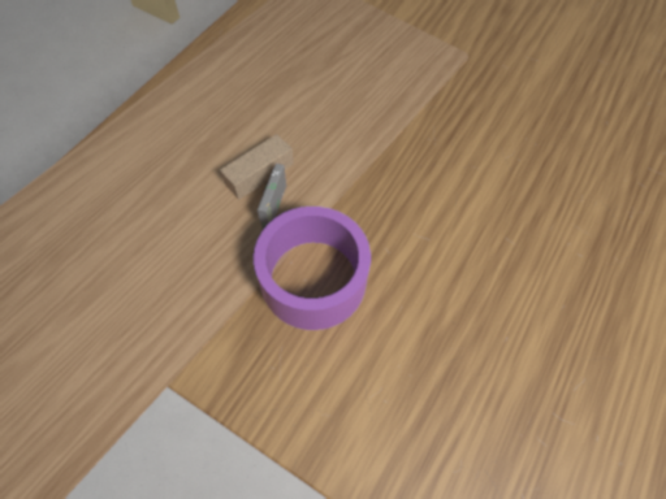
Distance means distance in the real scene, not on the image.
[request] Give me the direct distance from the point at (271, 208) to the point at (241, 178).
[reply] 1.7 inches
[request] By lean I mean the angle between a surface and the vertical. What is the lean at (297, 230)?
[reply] 0 deg
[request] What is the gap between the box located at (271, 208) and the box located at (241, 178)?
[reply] 0.4 inches
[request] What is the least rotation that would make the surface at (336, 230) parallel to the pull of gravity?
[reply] 0 deg
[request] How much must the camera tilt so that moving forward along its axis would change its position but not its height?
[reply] 62 deg
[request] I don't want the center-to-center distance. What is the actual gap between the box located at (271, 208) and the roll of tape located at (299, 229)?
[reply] 0.7 inches
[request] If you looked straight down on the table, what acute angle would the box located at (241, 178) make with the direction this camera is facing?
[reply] 47 deg
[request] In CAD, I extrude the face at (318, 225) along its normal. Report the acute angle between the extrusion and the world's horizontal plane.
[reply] 0 deg
